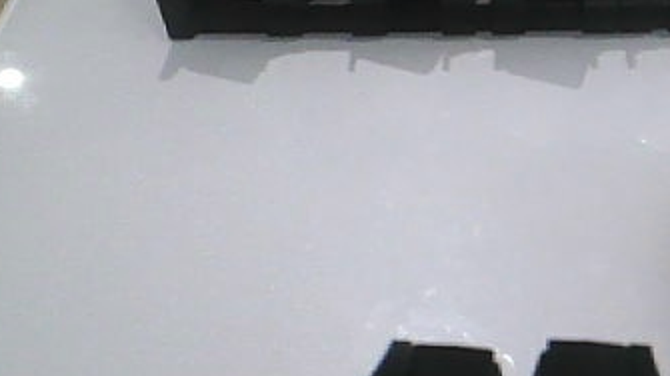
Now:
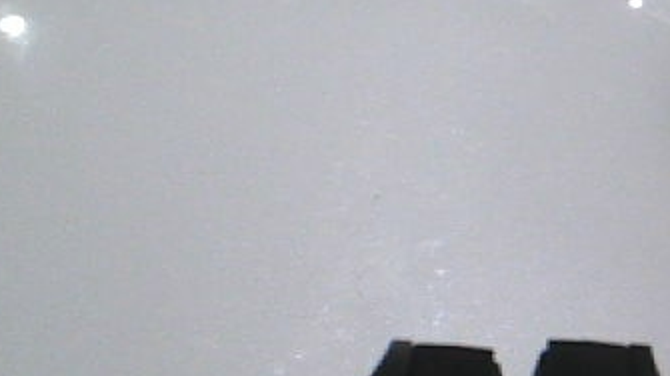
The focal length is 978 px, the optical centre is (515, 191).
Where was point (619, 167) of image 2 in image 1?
hidden
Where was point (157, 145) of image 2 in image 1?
[162, 337]
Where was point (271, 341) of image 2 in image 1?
out of view
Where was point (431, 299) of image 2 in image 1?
out of view
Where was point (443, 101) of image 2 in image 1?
[438, 280]
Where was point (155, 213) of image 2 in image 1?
out of view
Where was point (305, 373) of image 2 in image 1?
out of view
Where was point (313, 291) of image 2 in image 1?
out of view
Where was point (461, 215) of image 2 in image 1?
out of view
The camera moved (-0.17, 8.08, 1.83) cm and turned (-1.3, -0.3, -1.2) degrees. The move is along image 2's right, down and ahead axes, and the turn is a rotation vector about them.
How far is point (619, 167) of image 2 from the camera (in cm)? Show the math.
In image 1: hidden, so can't triangulate
Depth by eye ≈ 47.0 cm
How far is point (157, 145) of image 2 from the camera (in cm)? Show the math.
In image 1: (162, 337)
Lens distortion: small
Corrected for the turn = (162, 337) rotated by (1.3, 0.3, 1.2) degrees = (166, 307)
Parallax in y = 307 − 145 = 162 px
Pixels from centre = 307 − 191 = 116 px
Depth = (focal length × move down − pixels from centre × move ahead) ÷ parallax = (978 × 8.08 − 116 × 1.83) ÷ 162 = (7902.24 − 212.28) ÷ 162 = 7689.96 ÷ 162 = 47.5 cm
